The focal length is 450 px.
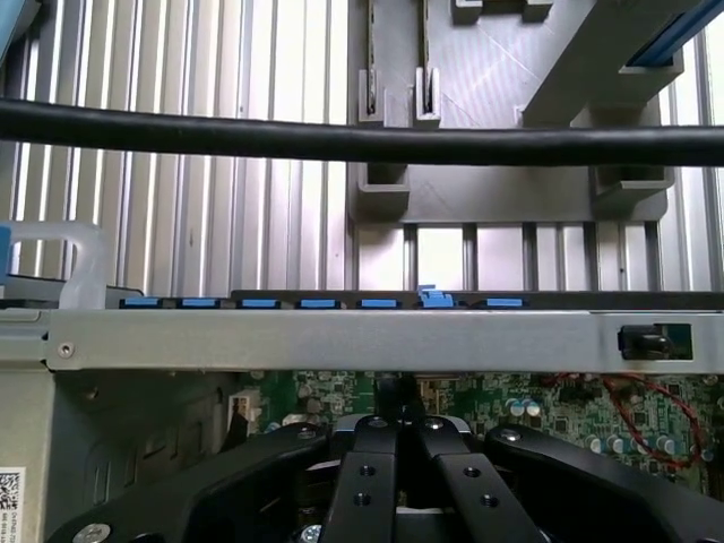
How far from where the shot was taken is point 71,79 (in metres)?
0.33

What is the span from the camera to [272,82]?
12.43 inches

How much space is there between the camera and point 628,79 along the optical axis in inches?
10.32

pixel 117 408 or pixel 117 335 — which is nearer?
pixel 117 335

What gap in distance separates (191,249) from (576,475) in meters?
0.28

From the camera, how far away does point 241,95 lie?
0.32 meters

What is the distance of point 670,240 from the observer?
29.2 centimetres

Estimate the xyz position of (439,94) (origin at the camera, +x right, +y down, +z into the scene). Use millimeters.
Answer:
(49, -114, 278)

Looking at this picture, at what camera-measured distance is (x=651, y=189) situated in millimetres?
254

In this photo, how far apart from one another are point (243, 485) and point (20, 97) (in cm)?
37.4

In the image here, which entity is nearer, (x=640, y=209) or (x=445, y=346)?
(x=445, y=346)

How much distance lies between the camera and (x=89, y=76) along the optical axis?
1.064 feet

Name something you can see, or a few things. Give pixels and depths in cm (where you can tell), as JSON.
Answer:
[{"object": "case", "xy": [341, 341], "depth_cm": 12.3}, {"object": "black cable", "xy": [341, 140]}]

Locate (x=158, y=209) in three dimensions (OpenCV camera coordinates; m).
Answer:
(-0.143, -0.047, 0.312)

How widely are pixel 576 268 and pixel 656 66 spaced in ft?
0.42

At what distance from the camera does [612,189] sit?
0.26m

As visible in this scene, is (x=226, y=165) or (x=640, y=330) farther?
(x=226, y=165)

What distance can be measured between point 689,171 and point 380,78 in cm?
21.8
